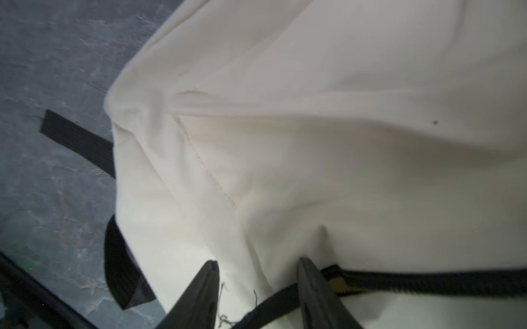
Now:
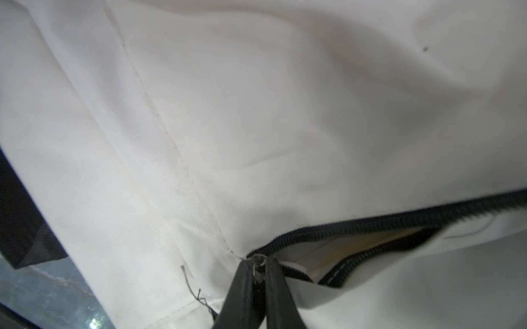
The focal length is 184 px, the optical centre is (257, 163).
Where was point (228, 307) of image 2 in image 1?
on the gripper
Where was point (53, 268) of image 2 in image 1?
[143, 308]
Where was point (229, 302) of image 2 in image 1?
on the gripper
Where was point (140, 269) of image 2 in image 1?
hidden
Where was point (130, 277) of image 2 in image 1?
hidden
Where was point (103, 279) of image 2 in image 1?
hidden
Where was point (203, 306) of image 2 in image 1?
out of view
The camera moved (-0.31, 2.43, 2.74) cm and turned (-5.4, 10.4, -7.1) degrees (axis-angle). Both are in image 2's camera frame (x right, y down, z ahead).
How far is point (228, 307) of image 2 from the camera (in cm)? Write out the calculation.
Same point in image 1: it moves with the camera, so can't triangulate
Estimated depth ≈ 6.4 cm
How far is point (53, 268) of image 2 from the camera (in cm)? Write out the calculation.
Same point in image 1: (143, 308)
Lens distortion: small, but non-square pixels can throw off triangulation
Estimated depth ≈ 14.0 cm
